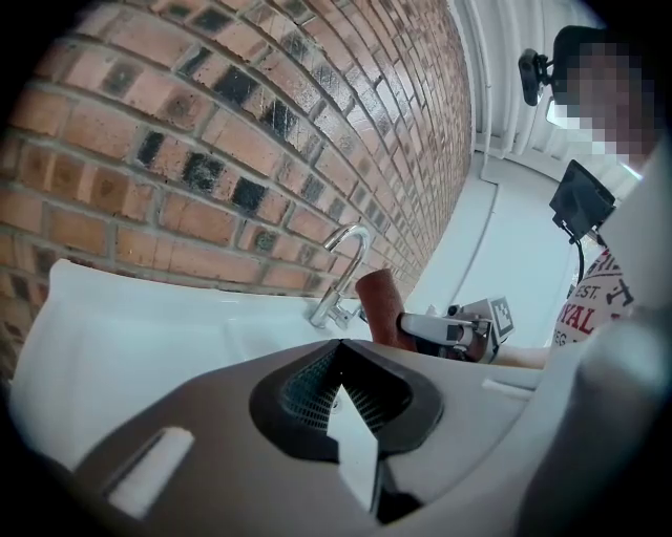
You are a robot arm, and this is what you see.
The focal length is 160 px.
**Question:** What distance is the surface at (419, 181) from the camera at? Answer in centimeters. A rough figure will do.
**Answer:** 56cm

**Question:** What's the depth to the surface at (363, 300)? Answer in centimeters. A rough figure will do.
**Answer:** 20cm

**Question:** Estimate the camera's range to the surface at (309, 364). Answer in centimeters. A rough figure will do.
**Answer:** 7cm

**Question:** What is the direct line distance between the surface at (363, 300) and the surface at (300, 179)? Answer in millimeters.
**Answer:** 224mm

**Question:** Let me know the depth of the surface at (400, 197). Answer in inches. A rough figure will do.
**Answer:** 20in

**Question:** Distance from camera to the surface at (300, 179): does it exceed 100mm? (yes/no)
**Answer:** yes

